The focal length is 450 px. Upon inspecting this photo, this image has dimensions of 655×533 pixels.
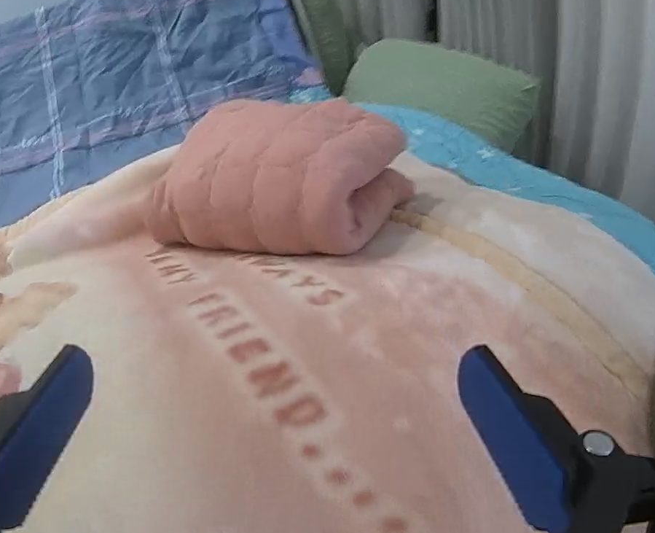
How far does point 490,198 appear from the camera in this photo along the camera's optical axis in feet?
1.632

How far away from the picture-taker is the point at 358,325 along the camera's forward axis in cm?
32.9

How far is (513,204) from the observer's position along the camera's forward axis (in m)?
0.471

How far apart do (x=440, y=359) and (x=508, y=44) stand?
781 mm

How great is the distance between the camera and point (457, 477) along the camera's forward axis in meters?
0.225

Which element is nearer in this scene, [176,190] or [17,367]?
[17,367]

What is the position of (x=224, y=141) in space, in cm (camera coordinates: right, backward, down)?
(-11.6, -49.6, -14.2)

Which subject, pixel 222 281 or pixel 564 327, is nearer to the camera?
pixel 564 327

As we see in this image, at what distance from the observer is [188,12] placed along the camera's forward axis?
3.167 feet

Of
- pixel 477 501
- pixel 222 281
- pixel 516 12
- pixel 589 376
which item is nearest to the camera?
pixel 477 501

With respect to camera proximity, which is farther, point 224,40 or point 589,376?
point 224,40

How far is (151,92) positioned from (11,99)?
0.358m

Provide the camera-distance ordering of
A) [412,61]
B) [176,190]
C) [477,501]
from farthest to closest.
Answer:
[412,61] → [176,190] → [477,501]

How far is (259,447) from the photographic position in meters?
0.252

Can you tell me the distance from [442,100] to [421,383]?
26.69 inches

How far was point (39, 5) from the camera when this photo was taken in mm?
892

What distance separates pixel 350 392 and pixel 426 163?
17.55 inches

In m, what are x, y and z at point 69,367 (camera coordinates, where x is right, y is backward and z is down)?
(-0.060, -0.093, 0.025)

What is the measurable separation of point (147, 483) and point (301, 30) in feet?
3.625

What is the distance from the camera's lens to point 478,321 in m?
0.322

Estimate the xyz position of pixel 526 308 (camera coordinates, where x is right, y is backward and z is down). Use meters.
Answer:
(0.156, -0.330, 0.035)

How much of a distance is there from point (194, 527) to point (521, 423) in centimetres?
20.4

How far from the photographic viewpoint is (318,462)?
0.787 ft
